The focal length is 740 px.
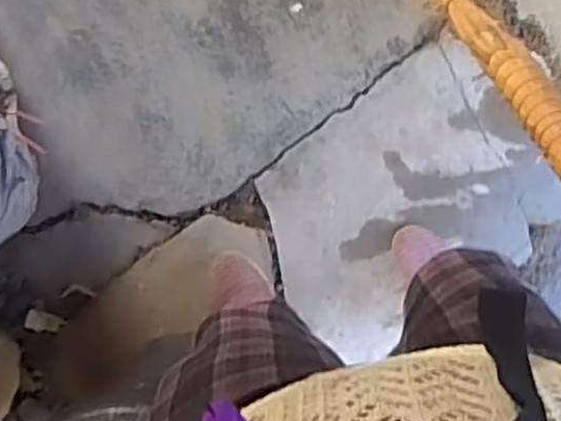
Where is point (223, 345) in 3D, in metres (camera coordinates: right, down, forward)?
(-0.048, 0.121, 0.693)

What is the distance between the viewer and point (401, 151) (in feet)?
4.053

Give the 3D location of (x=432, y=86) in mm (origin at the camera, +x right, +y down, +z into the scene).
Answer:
(262, -212, 1230)

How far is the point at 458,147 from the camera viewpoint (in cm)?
123.6

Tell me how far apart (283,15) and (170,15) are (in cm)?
18.1

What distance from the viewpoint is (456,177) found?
4.050ft

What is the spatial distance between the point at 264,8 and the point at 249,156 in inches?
9.65

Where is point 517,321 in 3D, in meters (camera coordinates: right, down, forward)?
(0.152, 0.071, 0.461)

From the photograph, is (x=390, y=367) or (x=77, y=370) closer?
(x=390, y=367)

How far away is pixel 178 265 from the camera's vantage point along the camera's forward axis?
4.106ft

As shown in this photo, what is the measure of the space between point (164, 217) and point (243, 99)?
233 millimetres

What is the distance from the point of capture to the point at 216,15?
121.7 cm

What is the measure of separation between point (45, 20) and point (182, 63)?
0.730 feet

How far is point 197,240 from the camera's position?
123.7 cm

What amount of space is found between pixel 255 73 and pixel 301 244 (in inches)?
11.57

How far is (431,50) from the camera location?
1.232m

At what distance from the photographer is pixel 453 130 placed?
4.056 ft

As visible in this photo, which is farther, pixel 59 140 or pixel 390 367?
pixel 59 140

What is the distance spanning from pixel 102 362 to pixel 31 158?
346 mm

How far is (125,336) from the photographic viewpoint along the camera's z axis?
1.265 m
